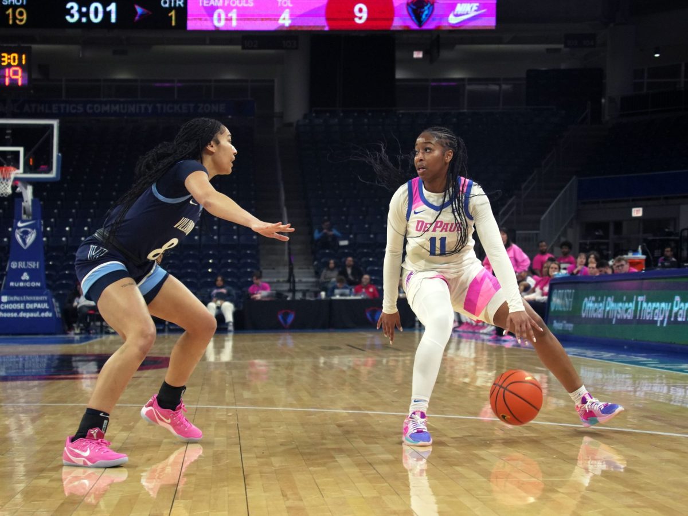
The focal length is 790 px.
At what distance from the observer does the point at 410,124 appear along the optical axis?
24750 mm

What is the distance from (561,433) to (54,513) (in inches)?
113

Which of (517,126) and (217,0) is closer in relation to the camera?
(217,0)

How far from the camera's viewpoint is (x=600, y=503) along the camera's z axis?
3.07 m

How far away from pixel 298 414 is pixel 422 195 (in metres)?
1.86

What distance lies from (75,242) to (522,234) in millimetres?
11706

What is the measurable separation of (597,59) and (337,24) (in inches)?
510

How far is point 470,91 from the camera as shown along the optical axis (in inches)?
1186

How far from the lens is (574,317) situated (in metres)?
13.0

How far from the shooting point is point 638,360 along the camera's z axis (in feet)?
31.0

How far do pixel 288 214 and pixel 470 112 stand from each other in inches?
272

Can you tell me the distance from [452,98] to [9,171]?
18551mm

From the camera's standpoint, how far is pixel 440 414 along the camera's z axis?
5418mm

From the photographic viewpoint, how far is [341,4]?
20688 millimetres

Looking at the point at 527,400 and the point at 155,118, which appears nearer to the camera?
the point at 527,400

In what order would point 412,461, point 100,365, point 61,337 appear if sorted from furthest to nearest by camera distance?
point 61,337 → point 100,365 → point 412,461

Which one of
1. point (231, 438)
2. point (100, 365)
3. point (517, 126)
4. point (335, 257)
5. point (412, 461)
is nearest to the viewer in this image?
point (412, 461)

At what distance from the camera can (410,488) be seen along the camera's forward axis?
132 inches

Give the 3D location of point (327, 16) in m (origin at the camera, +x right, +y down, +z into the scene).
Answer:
(-0.44, -6.30, 20.70)

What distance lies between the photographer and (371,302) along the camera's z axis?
1764cm

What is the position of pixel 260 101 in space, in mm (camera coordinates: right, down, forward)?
(-3157, -5934, 30000)

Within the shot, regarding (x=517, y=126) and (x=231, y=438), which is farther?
(x=517, y=126)

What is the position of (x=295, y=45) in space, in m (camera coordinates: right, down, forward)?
(-1.48, -6.52, 24.28)
